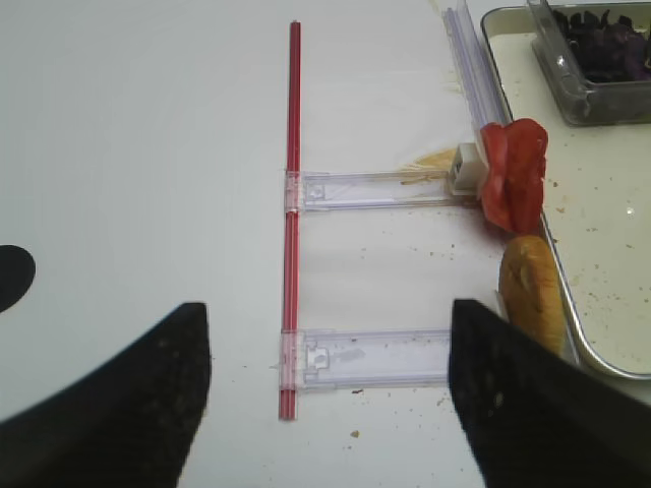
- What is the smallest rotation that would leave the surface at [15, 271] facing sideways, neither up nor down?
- 88 deg.
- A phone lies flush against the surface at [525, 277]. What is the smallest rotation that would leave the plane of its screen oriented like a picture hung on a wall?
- 4 deg.
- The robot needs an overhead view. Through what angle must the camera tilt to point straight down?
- 31 deg.
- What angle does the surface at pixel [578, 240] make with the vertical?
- 90 deg.
